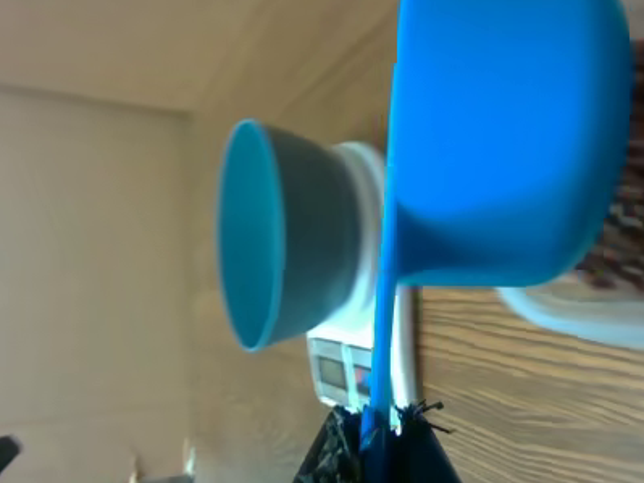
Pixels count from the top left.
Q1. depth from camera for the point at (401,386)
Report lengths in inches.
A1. 14.0 in.

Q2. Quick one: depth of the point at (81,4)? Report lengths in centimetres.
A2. 74.3 cm.

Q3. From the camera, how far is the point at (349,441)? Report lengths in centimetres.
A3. 7.7 cm.

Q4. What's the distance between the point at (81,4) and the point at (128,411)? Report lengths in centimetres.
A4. 71.6 cm.

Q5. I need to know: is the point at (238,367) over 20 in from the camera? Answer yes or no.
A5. Yes.

